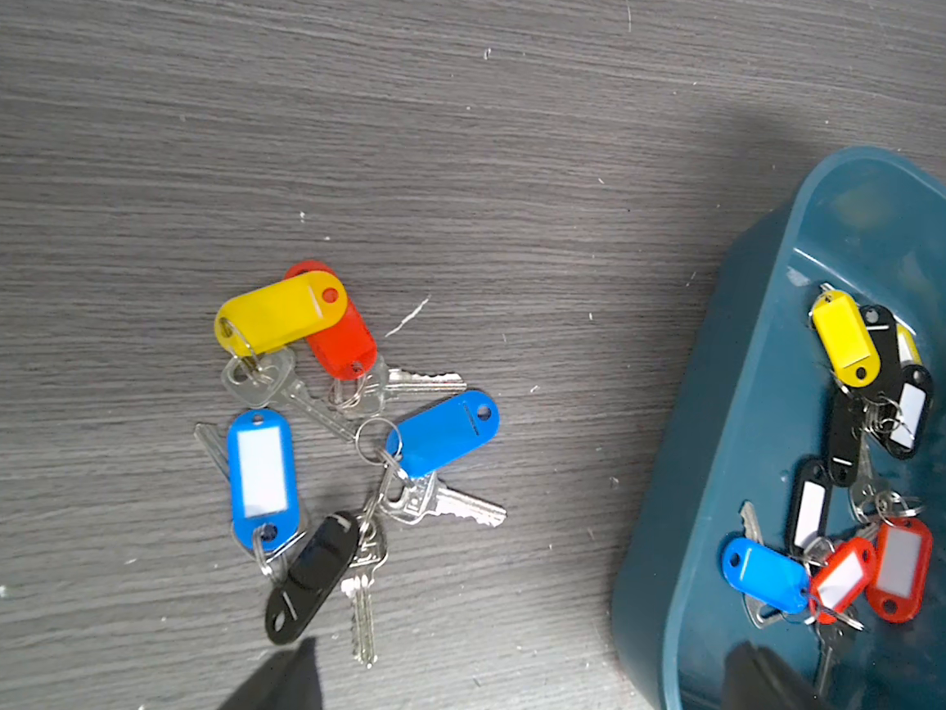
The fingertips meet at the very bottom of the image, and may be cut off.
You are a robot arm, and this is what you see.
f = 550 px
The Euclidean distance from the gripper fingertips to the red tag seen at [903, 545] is 26 cm.
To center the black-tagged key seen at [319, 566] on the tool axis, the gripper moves 7 cm left and 6 cm down.
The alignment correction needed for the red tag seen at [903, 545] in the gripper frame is 19 cm right and 10 cm down.
